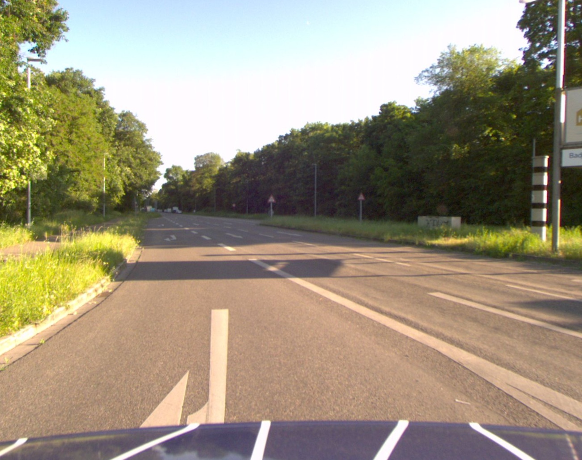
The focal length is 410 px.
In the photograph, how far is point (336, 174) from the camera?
62.2 m

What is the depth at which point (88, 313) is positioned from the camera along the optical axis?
6.77 metres

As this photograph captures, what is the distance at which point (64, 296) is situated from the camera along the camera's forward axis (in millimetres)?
6529

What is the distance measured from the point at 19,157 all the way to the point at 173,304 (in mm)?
11804

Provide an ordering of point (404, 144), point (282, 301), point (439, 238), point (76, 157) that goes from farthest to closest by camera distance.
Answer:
1. point (404, 144)
2. point (76, 157)
3. point (439, 238)
4. point (282, 301)

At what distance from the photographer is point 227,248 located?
16577mm

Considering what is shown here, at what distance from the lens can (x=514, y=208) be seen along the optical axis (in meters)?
32.1

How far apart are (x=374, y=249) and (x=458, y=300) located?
8.49 m

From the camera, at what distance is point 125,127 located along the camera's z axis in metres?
71.6

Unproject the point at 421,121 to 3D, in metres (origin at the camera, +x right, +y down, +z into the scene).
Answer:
(15.27, -12.89, 48.59)

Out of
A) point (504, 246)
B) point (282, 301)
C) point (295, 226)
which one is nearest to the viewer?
point (282, 301)

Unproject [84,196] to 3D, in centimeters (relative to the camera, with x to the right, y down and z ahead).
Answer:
(-2242, -364, 4256)

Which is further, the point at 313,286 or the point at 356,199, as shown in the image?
the point at 356,199

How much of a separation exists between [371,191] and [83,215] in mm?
31930

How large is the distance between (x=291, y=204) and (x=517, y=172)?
42587mm

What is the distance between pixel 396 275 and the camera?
10018 millimetres

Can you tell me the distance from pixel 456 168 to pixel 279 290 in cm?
3098

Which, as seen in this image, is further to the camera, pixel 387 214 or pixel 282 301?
pixel 387 214

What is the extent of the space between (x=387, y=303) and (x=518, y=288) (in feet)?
9.97

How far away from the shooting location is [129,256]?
13243 mm

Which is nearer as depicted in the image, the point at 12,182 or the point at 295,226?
the point at 12,182

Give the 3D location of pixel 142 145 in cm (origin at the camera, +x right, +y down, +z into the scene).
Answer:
(-2738, -1565, 7298)

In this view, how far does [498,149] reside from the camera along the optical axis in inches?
1449
